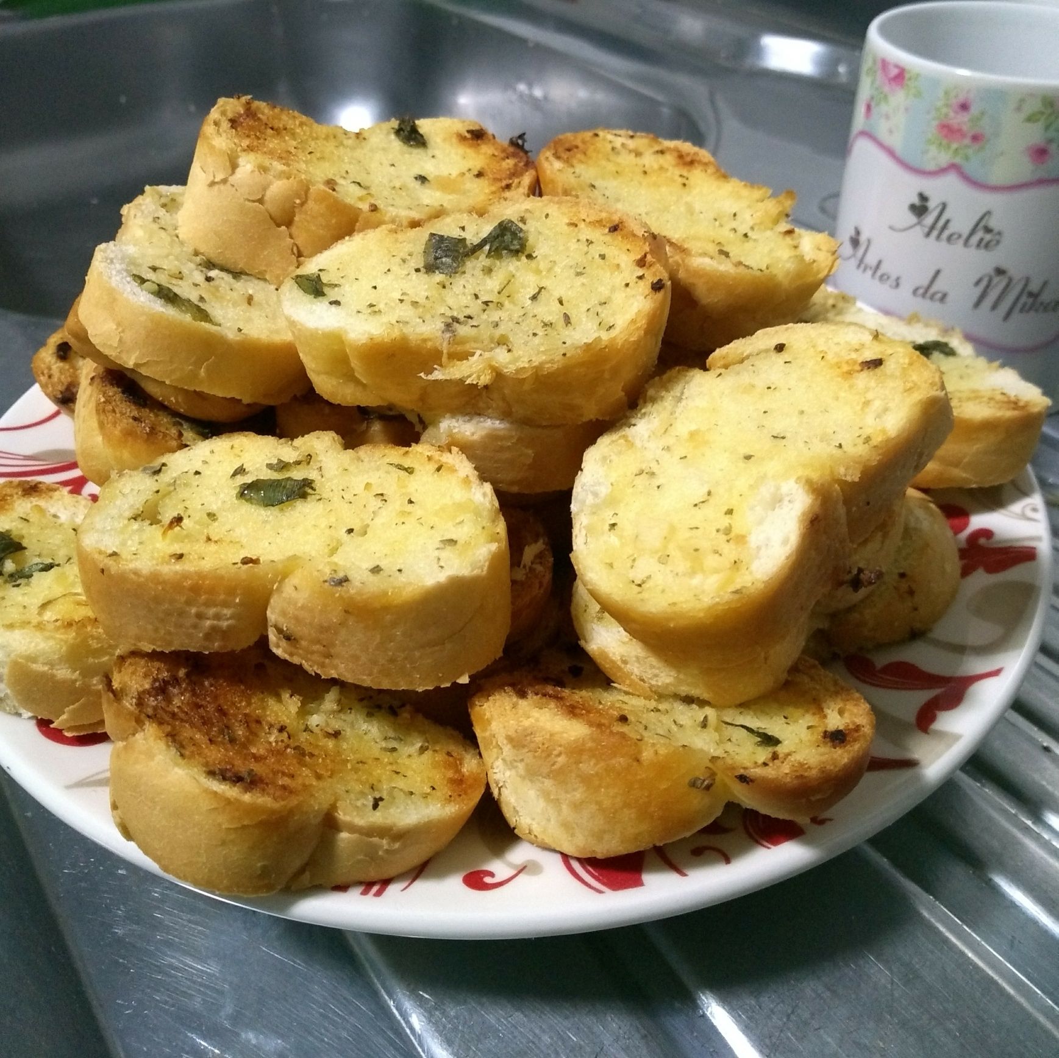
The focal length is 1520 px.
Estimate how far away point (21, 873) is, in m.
0.35
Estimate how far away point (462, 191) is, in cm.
39.6
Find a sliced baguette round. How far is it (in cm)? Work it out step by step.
Position in the image: (304, 557)
Edges: (78, 538), (507, 576)
Size in pixels = sqrt((507 - 78)**2 + (576 - 538)**2) = 431 px
Real size ~ 8.8 cm
Distance = focal length * real size / size in pixels = 1520 * 8.8 / 431 = 31.0 cm
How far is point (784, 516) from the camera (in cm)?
30.4
